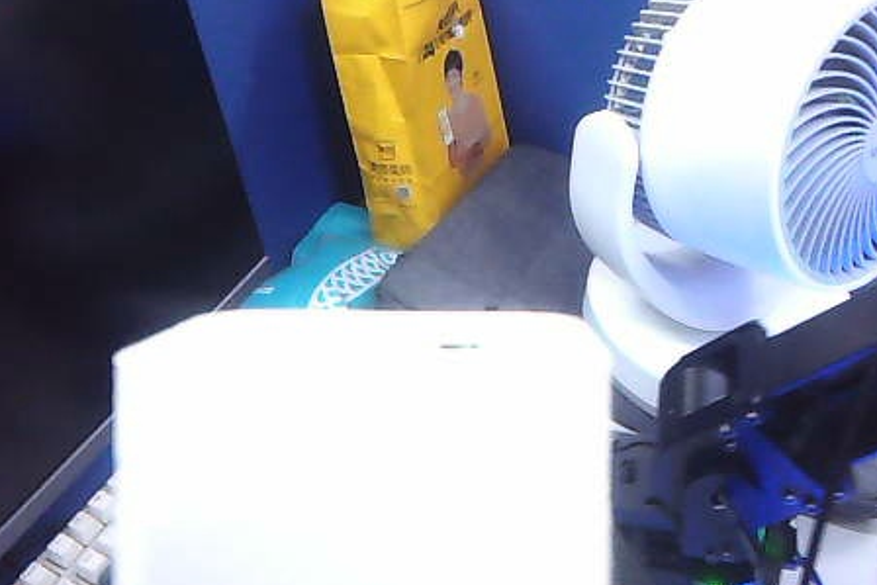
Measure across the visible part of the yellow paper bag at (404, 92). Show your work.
Real size: about 16.2 cm
Edges: (342, 107), (495, 72)
Size in the image = sqrt((495 - 342)^2 + (107 - 72)^2) = 157 px
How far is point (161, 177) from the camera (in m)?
0.56
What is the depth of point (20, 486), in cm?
49.7
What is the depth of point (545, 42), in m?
0.88
